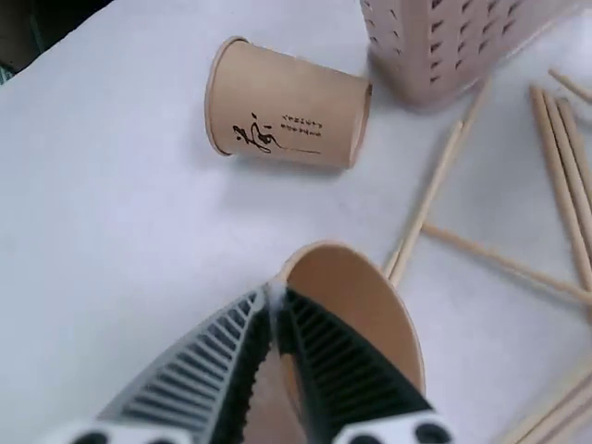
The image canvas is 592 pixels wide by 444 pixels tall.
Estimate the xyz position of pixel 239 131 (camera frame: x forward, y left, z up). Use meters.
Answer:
(0.243, 0.033, 0.052)

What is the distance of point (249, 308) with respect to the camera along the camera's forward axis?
12.0 centimetres

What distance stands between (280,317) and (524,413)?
0.170m

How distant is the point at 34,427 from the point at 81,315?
0.087 meters

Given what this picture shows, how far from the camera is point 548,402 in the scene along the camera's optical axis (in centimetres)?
21.4

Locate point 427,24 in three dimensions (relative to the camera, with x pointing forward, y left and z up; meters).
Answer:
(0.196, -0.062, 0.092)

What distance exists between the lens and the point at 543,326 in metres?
0.223

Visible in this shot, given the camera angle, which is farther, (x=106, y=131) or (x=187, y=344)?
(x=106, y=131)

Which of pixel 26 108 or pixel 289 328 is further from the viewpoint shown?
pixel 26 108

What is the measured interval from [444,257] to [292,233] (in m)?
0.096

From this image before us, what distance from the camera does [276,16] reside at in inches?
12.65

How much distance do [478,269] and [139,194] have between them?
0.810ft

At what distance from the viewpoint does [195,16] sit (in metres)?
0.347

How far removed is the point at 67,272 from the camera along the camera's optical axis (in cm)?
32.9

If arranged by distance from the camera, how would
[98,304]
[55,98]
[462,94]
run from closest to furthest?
[462,94] < [98,304] < [55,98]

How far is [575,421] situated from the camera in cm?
20.9

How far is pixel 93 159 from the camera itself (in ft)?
1.140

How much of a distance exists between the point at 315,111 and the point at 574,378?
0.636 ft

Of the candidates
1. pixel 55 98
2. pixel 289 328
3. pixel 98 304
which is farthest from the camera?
pixel 55 98

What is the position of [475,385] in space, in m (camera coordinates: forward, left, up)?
(0.226, -0.097, -0.088)

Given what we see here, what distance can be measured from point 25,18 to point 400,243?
1.207 meters

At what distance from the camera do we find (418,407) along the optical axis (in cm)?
8.4

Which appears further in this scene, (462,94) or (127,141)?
(127,141)
